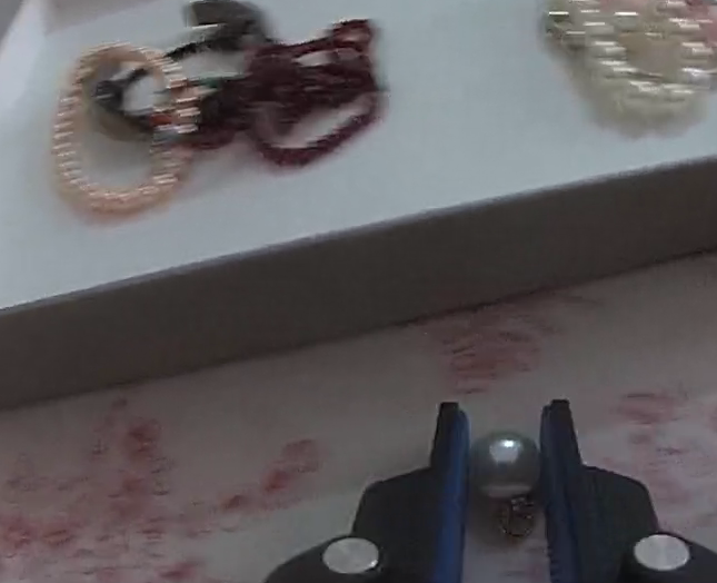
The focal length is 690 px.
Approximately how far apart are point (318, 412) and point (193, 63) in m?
0.140

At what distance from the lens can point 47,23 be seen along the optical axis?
10.30 inches

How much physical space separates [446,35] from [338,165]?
0.067 m

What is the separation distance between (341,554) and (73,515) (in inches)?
3.26

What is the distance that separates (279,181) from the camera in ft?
0.593

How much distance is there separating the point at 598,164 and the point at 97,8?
0.719 ft

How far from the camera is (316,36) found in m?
0.221

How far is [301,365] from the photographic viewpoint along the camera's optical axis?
147 mm

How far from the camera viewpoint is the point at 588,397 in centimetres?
13.1

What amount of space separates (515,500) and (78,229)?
137 millimetres

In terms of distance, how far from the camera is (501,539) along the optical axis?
4.63 inches

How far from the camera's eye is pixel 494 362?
140 millimetres

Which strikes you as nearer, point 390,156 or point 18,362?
point 18,362

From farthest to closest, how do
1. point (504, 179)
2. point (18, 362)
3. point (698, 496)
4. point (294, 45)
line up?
point (294, 45) → point (504, 179) → point (18, 362) → point (698, 496)

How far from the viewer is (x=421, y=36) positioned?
213 millimetres

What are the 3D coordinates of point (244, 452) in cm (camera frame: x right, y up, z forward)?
(-2.4, -3.3, 13.7)

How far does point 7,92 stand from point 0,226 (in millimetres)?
67

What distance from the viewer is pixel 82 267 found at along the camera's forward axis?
6.86 inches

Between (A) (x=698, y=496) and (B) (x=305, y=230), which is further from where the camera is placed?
(B) (x=305, y=230)

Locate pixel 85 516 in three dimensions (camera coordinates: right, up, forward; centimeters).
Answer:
(-6.0, -4.8, 13.3)

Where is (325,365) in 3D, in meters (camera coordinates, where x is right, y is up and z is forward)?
(-0.007, -0.016, 0.146)

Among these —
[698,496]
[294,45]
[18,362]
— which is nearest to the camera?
[698,496]
